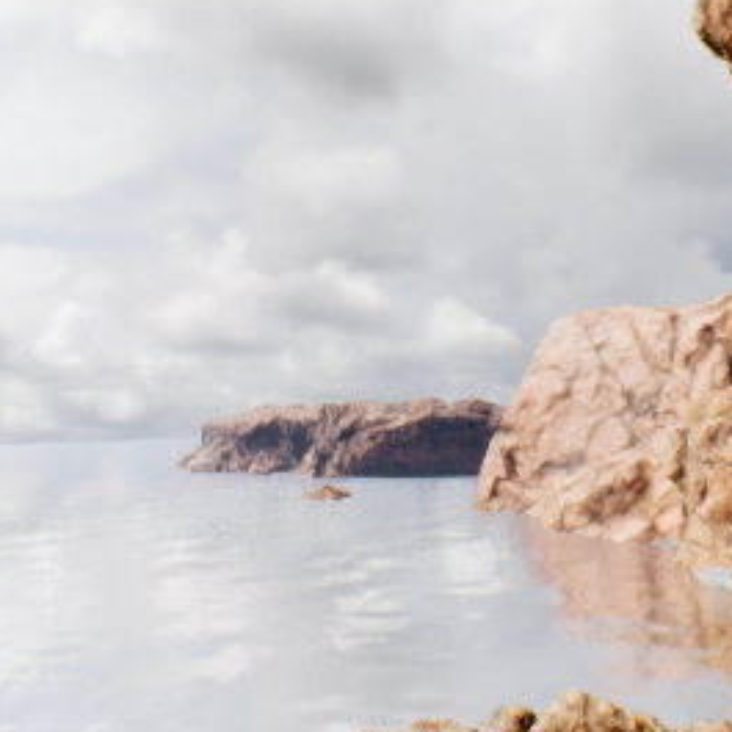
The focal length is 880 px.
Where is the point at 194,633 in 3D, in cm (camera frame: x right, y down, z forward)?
(-1143, 1623, 6035)

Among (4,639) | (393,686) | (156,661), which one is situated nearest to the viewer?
(393,686)

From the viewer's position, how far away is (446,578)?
7888 cm

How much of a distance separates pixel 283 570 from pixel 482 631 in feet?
87.7

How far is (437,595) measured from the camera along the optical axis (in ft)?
237

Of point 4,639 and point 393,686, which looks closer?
point 393,686

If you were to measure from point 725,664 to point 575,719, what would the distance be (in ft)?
61.0

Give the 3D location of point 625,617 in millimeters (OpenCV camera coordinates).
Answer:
(16405, 15316, 64710)

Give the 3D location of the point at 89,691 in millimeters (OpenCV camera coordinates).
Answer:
(-14568, 16007, 48559)

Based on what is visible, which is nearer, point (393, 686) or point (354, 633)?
point (393, 686)

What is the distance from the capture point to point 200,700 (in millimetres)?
47327

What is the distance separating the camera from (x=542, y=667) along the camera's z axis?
5311 cm

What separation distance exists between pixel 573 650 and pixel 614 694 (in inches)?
320

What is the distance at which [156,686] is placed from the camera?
162ft

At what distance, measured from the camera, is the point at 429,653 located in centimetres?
5598

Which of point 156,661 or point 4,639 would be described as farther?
point 4,639

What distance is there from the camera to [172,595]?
7297 cm

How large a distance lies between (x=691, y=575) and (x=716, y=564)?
7.67ft

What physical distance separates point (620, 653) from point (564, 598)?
1507 cm

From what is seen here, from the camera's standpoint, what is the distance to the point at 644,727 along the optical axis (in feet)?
125

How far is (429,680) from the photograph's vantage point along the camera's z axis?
50.6m

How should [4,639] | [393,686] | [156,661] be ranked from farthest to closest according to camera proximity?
[4,639] > [156,661] > [393,686]

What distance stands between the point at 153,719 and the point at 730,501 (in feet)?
180
